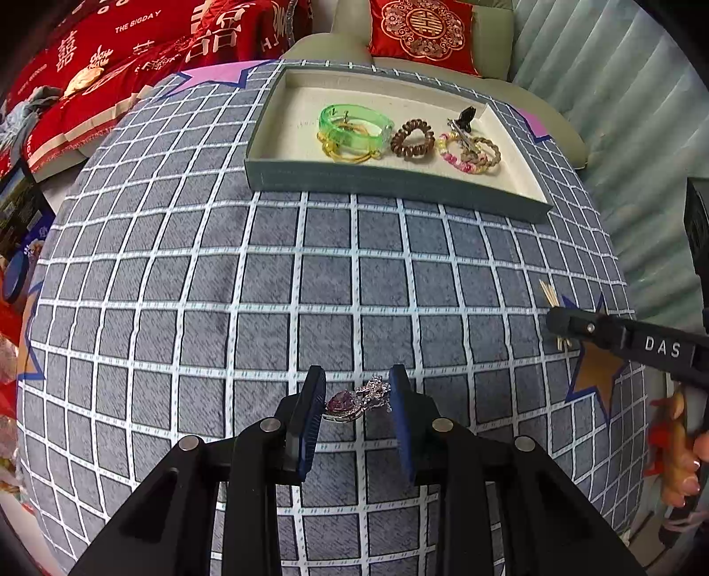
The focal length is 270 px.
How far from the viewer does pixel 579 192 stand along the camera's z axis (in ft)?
1.023

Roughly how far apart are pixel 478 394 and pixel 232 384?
162 millimetres

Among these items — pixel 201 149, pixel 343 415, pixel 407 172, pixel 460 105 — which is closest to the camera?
pixel 343 415

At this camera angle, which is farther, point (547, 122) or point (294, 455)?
point (547, 122)

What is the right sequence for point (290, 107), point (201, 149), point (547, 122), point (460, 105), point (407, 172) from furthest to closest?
point (547, 122)
point (460, 105)
point (290, 107)
point (201, 149)
point (407, 172)

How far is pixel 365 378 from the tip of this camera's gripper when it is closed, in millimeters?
35

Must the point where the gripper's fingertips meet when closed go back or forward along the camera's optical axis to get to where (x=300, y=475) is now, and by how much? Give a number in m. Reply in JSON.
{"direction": "back", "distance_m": 0.069}

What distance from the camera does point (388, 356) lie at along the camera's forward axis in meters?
0.170

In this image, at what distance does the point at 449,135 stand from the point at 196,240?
0.283 meters

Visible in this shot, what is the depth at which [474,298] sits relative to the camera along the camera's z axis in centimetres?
19.6

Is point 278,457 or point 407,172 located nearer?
point 278,457

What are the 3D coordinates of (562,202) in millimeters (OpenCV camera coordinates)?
(291, -143, 289)

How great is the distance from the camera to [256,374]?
0.153 meters

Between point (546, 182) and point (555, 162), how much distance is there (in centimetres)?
10.9

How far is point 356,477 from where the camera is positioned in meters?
0.140

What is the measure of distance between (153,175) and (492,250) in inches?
12.98

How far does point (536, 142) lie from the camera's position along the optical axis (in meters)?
0.347

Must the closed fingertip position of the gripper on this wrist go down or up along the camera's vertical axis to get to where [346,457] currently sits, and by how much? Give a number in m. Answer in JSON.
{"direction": "down", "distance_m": 0.057}

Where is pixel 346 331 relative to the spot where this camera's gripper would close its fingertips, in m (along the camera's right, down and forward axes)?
(-0.007, -0.017, 0.041)

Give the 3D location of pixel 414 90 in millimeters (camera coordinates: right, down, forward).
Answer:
(77, -289, 282)

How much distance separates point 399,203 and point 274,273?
4.69 inches

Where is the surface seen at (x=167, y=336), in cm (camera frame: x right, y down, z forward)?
(-12.7, 2.2, 15.0)

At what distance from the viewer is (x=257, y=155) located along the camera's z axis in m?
0.192

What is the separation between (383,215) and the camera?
0.688ft

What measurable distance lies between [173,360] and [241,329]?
5.2cm

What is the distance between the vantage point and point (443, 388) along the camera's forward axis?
0.552 ft

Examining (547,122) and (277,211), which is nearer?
(277,211)
